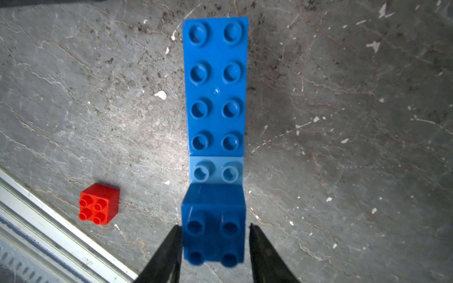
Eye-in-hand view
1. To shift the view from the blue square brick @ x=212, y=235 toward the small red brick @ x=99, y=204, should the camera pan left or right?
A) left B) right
A
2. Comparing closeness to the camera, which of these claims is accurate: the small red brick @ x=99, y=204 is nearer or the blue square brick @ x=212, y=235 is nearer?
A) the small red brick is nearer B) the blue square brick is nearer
B
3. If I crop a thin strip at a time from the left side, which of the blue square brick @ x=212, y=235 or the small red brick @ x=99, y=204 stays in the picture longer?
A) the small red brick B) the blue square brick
B
